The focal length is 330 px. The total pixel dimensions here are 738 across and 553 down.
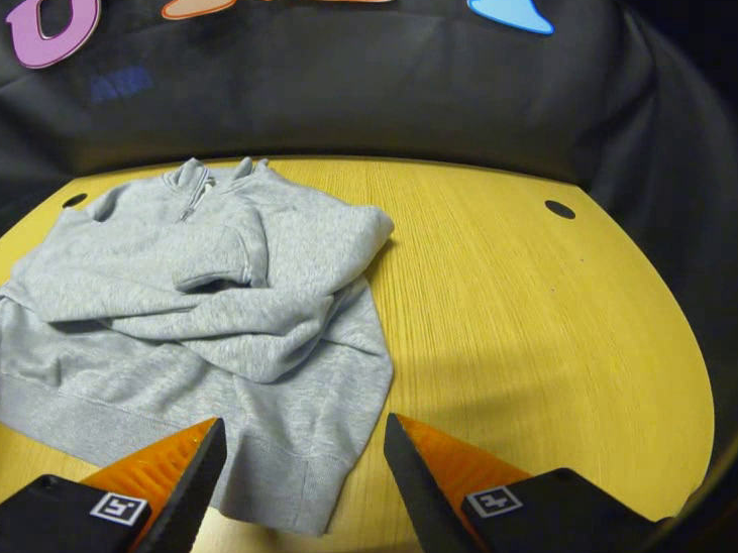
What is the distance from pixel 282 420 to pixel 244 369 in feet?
0.153

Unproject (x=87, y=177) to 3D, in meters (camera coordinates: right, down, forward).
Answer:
(-0.617, -0.277, 0.496)

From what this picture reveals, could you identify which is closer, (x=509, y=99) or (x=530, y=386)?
(x=530, y=386)

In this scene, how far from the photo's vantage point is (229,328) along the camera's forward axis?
0.198m

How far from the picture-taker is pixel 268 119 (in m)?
0.478

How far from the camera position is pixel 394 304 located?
11.27 inches

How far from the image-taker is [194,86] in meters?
0.404

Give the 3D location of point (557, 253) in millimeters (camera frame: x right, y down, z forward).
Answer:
(254, -36, 379)

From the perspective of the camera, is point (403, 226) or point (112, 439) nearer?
point (112, 439)

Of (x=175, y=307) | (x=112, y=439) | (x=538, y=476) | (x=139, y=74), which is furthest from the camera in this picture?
(x=139, y=74)

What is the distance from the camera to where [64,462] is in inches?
4.45

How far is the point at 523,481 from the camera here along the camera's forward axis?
7.5cm

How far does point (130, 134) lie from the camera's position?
443mm

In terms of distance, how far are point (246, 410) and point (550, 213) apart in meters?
0.525

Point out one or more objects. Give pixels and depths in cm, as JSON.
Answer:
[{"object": "table", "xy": [543, 324], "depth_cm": 28.2}, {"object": "grey zip-neck sweatshirt", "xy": [190, 324], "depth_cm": 19.7}]

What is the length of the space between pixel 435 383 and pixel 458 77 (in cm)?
52.2

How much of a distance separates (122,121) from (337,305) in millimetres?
585

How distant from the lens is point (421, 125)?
505 mm
